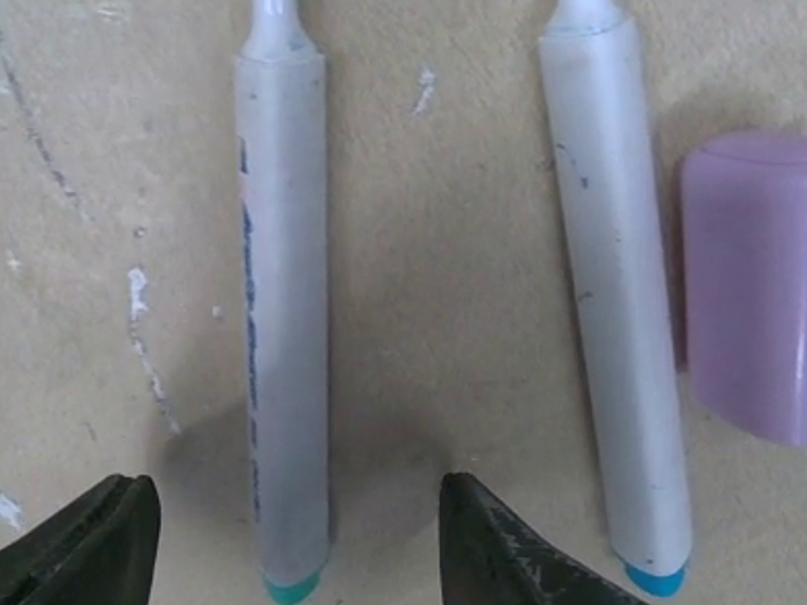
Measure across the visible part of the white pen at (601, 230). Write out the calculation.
Physical size ≈ 1.2 cm
Endpoints: (566, 234), (658, 224)
Size in pixels = √((658 - 566)² + (234 - 224)²) = 93 px
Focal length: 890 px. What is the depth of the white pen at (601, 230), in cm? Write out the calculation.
Distance = focal length · physical size / size in pixels = 890 · 1.2 / 93 = 11.5 cm
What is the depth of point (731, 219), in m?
0.115
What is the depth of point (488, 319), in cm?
14.0
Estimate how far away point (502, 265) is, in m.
0.136
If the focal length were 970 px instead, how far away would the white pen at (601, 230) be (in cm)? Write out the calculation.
Distance = focal length · physical size / size in pixels = 970 · 1.2 / 93 = 12.5 cm
